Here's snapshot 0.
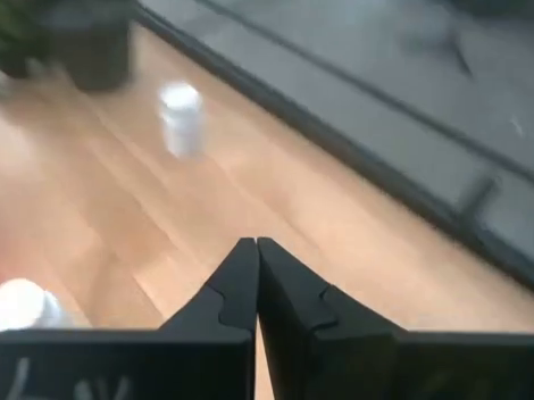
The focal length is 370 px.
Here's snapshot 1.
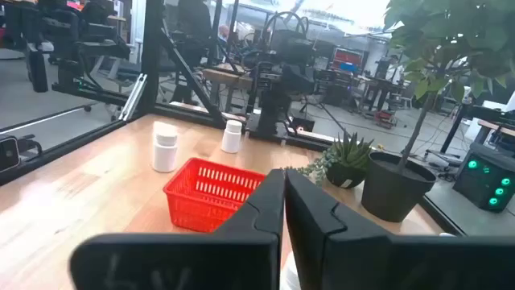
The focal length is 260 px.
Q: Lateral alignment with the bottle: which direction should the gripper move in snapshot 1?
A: left
